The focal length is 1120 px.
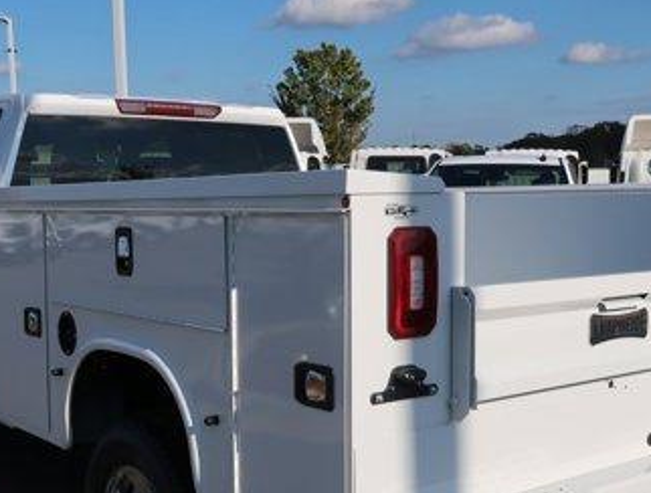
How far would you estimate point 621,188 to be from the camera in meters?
4.61

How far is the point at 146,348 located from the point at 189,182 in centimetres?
64

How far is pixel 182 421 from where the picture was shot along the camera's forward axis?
12.2 ft

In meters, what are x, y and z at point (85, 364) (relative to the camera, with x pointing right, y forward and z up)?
(-0.93, 4.34, -0.46)

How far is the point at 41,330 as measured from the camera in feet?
15.0

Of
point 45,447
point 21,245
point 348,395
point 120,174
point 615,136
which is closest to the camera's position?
point 348,395

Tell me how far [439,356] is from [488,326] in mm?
188

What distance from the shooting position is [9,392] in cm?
494

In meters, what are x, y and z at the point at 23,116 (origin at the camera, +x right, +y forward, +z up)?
(-1.41, 5.31, 0.61)

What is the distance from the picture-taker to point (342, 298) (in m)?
2.98

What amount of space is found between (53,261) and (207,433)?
125 centimetres

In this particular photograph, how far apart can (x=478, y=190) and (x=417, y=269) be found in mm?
1373

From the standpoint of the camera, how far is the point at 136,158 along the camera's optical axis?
5.70m

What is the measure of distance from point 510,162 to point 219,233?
1208cm

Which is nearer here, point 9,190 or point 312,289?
point 312,289

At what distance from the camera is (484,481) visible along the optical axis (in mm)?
3341

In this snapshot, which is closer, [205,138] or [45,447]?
[205,138]

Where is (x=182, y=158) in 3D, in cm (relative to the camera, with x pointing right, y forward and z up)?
(-74, 586, 45)

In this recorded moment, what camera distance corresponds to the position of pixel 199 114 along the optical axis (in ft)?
19.6

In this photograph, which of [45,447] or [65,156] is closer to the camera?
[65,156]

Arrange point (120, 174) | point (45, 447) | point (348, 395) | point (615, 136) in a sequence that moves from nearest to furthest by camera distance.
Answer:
point (348, 395)
point (120, 174)
point (45, 447)
point (615, 136)

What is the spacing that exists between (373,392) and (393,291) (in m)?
0.28

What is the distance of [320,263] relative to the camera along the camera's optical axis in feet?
9.99
